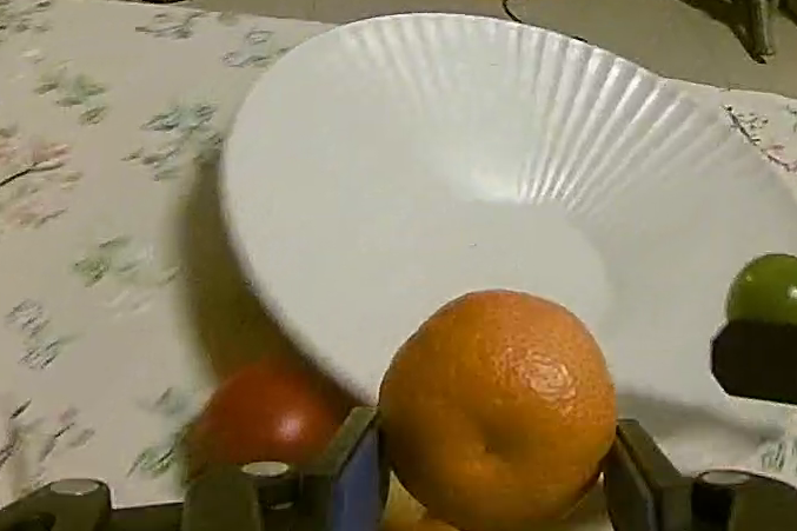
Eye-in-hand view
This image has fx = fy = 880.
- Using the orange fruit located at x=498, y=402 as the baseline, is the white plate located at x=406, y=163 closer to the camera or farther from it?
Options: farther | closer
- farther
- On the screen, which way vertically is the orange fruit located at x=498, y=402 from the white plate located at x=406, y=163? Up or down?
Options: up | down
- down
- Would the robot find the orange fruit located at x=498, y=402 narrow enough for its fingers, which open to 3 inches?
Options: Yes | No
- Yes
